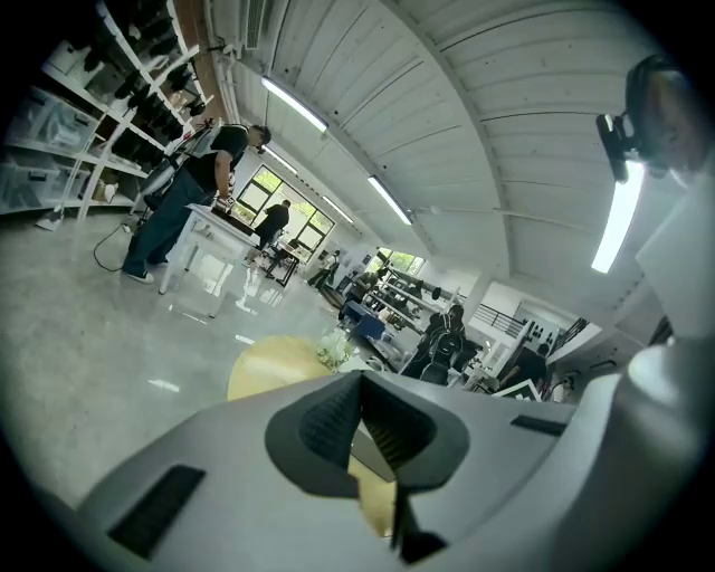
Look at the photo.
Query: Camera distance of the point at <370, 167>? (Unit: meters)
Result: 2.464 meters.
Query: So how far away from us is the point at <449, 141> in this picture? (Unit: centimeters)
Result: 135.0 centimeters.
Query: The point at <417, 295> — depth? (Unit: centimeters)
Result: 321.0 centimeters.
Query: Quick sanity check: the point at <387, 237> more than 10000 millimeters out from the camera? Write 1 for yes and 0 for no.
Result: 0
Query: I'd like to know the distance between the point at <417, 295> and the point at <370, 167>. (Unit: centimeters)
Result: 250.1 centimeters.
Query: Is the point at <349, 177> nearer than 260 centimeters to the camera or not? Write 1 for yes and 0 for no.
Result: 0
